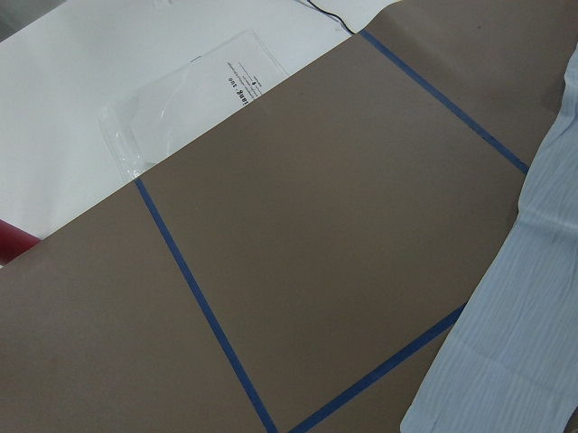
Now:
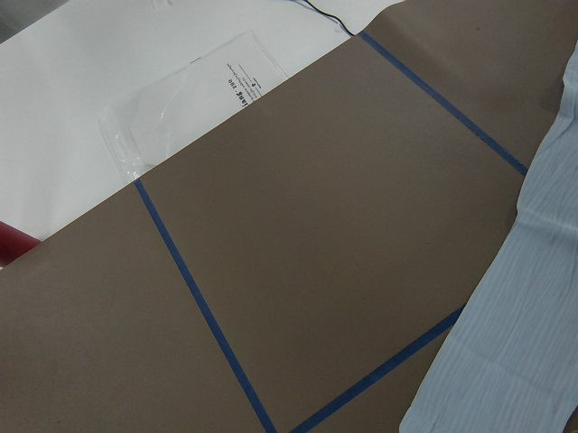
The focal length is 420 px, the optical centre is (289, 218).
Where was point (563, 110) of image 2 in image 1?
[564, 109]
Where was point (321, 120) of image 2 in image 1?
[322, 119]
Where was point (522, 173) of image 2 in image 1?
[523, 172]
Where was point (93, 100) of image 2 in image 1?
[93, 99]
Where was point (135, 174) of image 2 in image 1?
[136, 173]
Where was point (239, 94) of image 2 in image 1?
[240, 92]
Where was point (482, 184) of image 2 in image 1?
[483, 183]
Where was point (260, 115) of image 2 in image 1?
[261, 114]
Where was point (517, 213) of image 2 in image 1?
[518, 212]
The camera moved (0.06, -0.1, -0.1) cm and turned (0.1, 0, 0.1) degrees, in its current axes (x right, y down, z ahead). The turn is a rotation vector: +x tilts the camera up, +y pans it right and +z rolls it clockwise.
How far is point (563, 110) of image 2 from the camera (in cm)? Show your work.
In image 1: (564, 109)
Lens distortion: small
With the camera's turn undone = (564, 109) rotated by (-0.1, 0, -0.1) degrees = (564, 109)
Shift in x = 564 - 563 = 1 px, too small to triangulate
Depth by eye ≈ 51.3 cm
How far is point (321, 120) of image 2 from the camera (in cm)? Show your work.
In image 1: (322, 119)
Lens distortion: small
With the camera's turn undone = (322, 119) rotated by (-0.1, 0, -0.1) degrees = (322, 120)
Shift in x = 322 - 321 = 1 px, too small to triangulate
Depth by eye ≈ 58.5 cm
